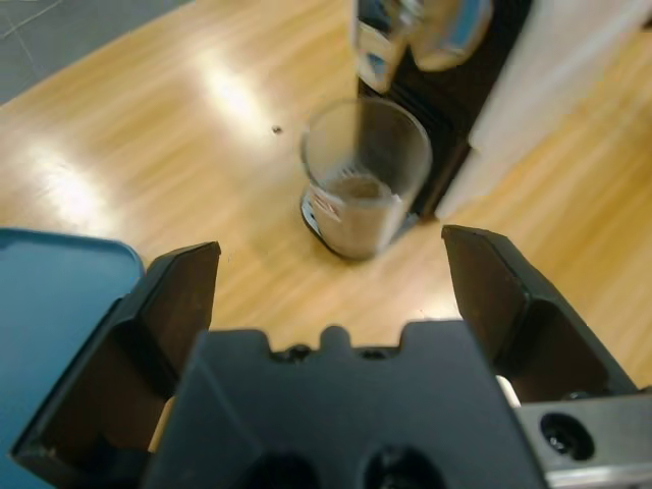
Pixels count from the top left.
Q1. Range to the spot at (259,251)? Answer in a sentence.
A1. Relative to the camera, the spot at (259,251) sits at a depth of 26.4 centimetres.

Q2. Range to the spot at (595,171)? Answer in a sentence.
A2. Relative to the camera, the spot at (595,171) sits at a depth of 29.1 centimetres.

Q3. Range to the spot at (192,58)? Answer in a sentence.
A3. Relative to the camera, the spot at (192,58) sits at a depth of 34.3 centimetres.

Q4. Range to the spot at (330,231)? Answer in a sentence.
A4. Relative to the camera, the spot at (330,231) sits at a depth of 20.6 centimetres.

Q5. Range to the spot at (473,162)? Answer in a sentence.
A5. Relative to the camera, the spot at (473,162) sits at a depth of 19.2 centimetres.

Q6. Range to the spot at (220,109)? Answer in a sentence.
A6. Relative to the camera, the spot at (220,109) sits at a depth of 31.8 centimetres.

